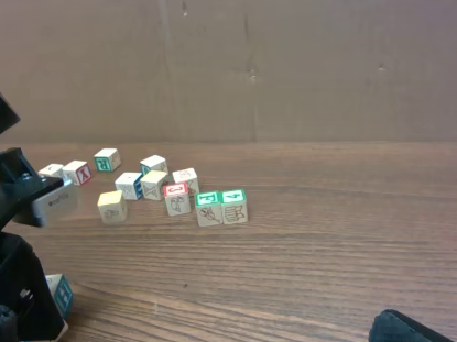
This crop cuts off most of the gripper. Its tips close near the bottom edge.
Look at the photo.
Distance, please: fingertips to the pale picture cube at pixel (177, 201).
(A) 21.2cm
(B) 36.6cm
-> B
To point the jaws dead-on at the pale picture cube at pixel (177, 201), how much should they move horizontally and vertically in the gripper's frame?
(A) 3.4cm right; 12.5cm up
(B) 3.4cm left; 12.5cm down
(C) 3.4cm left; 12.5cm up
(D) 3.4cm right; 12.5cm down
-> B
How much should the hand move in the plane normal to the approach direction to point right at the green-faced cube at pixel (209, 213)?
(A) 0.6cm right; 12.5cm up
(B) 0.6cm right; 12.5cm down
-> B
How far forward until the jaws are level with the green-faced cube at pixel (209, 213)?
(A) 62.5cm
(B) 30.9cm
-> B
